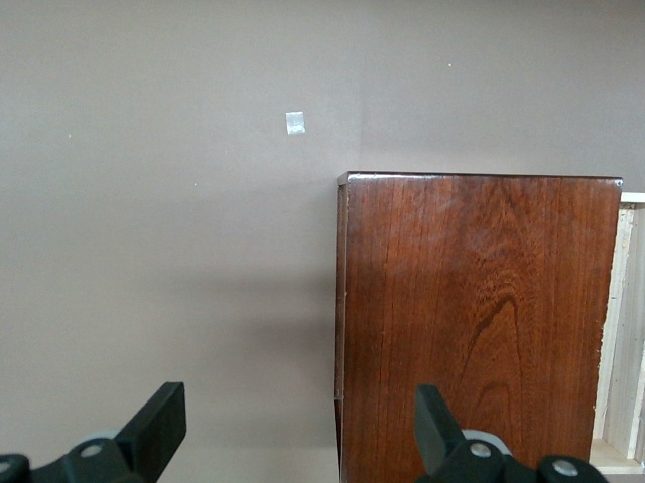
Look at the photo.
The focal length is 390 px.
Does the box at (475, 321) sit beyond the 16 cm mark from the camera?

yep

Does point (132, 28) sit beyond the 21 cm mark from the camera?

yep

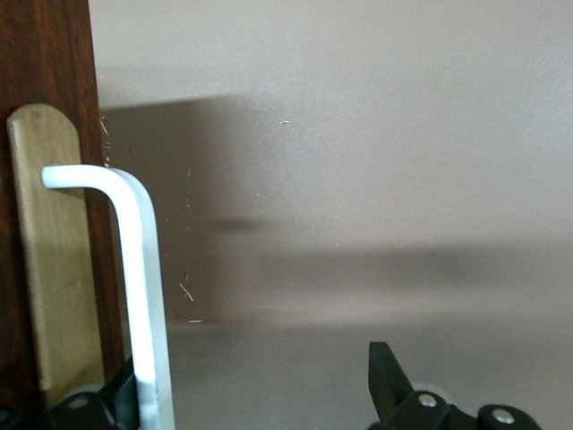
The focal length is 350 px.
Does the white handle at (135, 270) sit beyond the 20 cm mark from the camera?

nope

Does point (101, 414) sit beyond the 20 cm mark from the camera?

nope

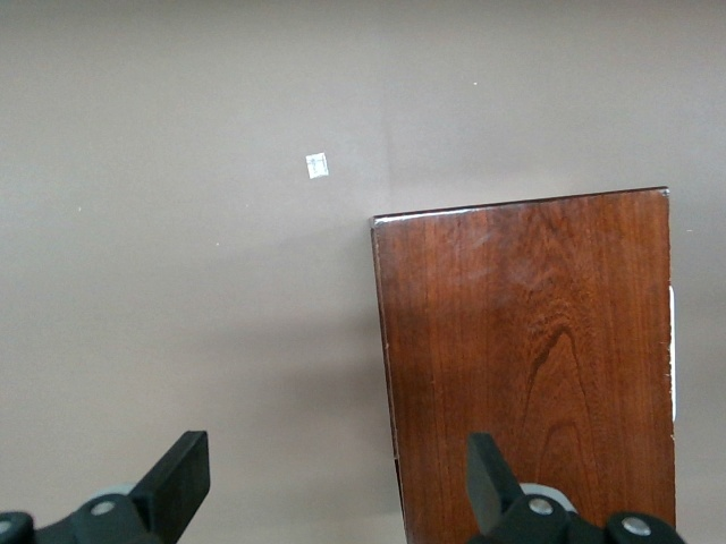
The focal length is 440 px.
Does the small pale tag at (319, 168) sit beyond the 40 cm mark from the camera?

yep

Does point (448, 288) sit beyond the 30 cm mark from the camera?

yep

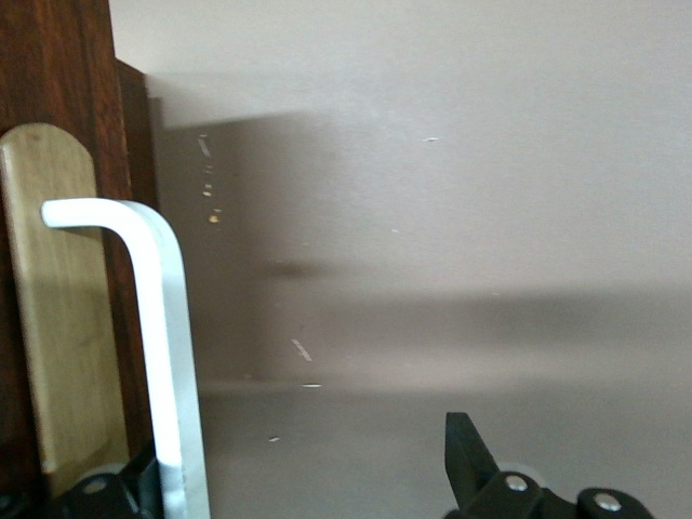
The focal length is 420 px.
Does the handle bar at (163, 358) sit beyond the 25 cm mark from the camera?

nope

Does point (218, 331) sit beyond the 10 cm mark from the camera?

yep

